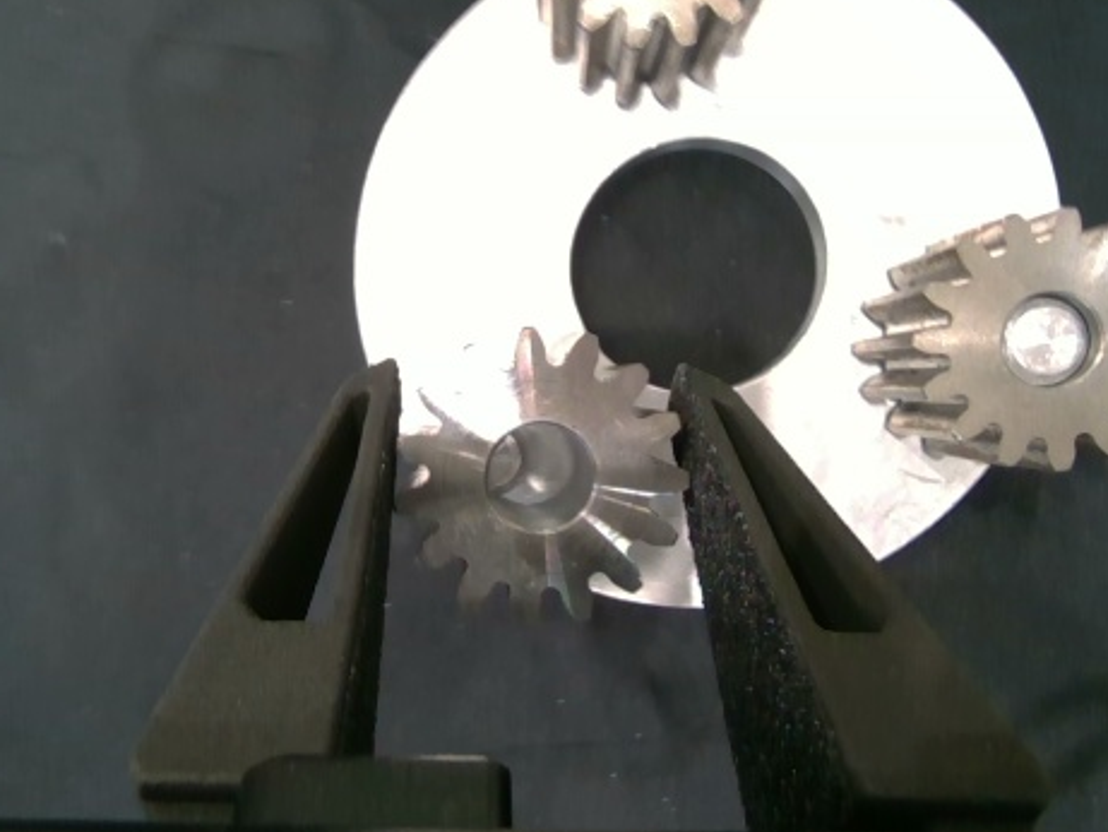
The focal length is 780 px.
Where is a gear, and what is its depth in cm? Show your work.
Pixel: (1022, 321)
Opposite edges: (990, 226), (1063, 470)
Span in pixels = √((1063 − 990)² + (470 − 226)²) = 255 px
Actual span ≈ 4.2 cm
Distance = focal length × actual span ÷ span in pixels = 780 × 4.2 ÷ 255 = 12.8 cm
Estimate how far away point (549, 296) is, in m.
0.16
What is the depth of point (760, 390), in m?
0.15
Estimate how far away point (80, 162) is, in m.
0.17
